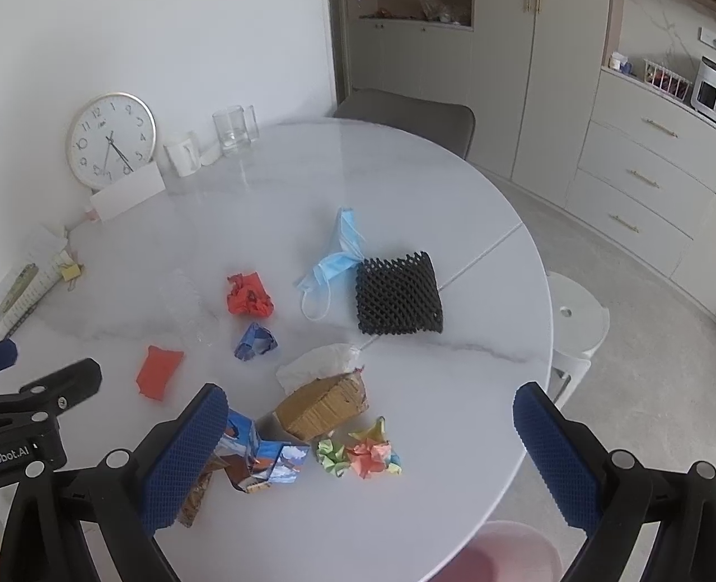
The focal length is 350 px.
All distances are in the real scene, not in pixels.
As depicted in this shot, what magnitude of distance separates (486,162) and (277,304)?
80.21 inches

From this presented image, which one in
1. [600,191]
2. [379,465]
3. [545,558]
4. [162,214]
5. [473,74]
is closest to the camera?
[379,465]

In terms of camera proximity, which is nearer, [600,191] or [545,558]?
[545,558]

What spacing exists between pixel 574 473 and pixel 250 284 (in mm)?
449

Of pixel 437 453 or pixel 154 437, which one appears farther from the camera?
pixel 437 453

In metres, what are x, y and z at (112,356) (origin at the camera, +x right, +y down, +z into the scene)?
(-0.374, 0.099, 0.424)

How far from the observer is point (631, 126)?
3.812 ft

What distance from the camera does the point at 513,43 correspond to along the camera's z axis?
1.40 meters

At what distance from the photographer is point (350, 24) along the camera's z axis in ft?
7.13

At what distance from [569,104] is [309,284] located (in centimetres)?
176.7

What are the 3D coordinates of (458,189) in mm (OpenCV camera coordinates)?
(198, -201, 644)

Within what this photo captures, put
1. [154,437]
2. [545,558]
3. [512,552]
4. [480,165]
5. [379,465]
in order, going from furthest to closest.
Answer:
[480,165] → [512,552] → [545,558] → [379,465] → [154,437]

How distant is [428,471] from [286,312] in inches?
10.76

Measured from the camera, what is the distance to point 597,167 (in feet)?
4.76

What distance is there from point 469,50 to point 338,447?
2.19m

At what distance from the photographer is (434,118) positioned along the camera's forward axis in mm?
804

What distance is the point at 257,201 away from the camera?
661 millimetres

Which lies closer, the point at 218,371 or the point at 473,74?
the point at 218,371

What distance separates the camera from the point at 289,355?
41.7 cm

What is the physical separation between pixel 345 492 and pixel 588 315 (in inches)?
32.45

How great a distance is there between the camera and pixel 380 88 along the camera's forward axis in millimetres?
2388

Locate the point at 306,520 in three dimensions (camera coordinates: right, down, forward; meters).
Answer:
(-0.052, 0.225, 0.284)

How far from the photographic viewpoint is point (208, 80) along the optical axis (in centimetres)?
74.4
